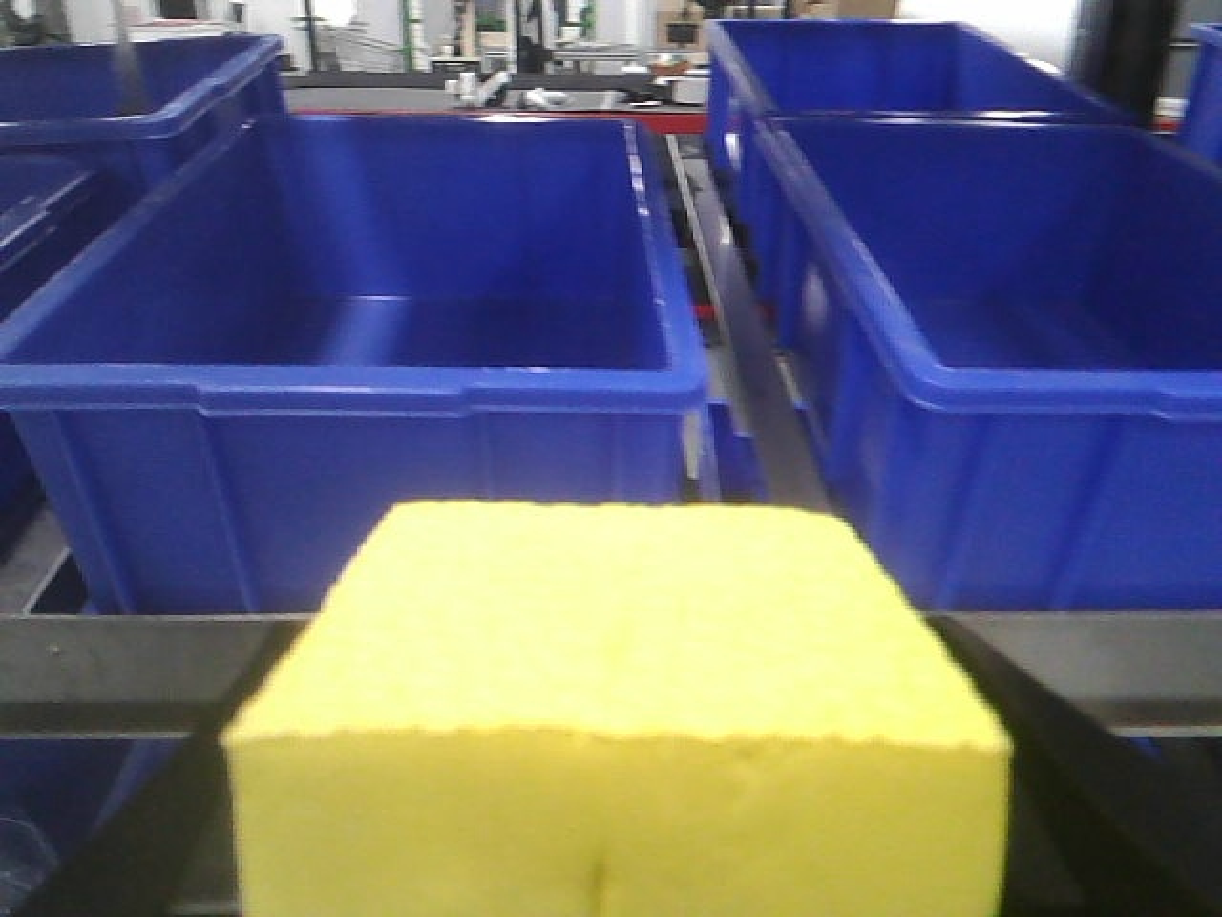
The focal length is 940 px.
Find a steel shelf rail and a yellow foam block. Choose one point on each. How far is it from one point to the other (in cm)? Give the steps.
Steel shelf rail: pixel (115, 669), depth ≈ 53.6 cm
Yellow foam block: pixel (611, 669), depth ≈ 7.9 cm
Offset in the image plane ≈ 30.1 cm
Depth offset = 53.6 - 7.9 = 45.7 cm
Straight-line distance = √(offset in the image plane² + depth offset²) = √(30.1² + 45.7²) = 54.7 cm
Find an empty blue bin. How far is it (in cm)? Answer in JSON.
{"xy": [365, 392], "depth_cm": 44.6}
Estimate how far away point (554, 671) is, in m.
0.079
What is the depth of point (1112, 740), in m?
0.088
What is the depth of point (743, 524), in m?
0.107
